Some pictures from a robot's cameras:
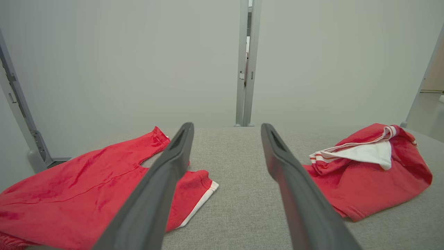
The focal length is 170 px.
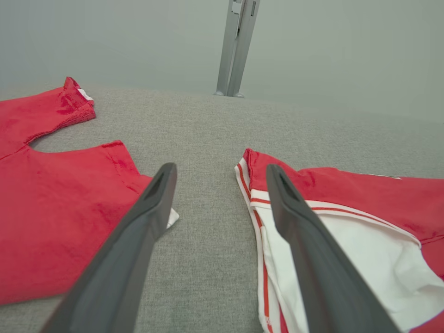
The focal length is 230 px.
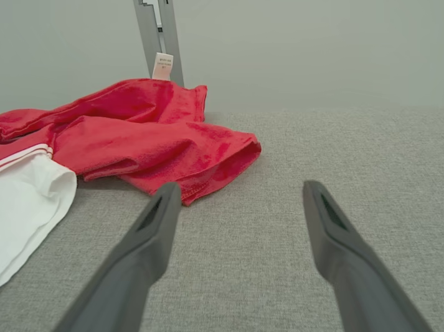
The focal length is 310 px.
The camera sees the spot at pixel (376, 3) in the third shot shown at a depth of 23.4 inches.
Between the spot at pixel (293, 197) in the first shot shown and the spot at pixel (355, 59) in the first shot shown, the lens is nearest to the spot at pixel (293, 197) in the first shot shown.
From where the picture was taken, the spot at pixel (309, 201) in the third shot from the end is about 2.4 inches away.
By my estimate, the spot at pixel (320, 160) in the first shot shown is 12.4 inches from the camera.
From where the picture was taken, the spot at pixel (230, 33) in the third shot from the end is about 27.8 inches away.
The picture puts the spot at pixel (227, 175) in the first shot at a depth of 12.9 inches.
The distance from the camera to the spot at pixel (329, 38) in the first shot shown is 29.2 inches.
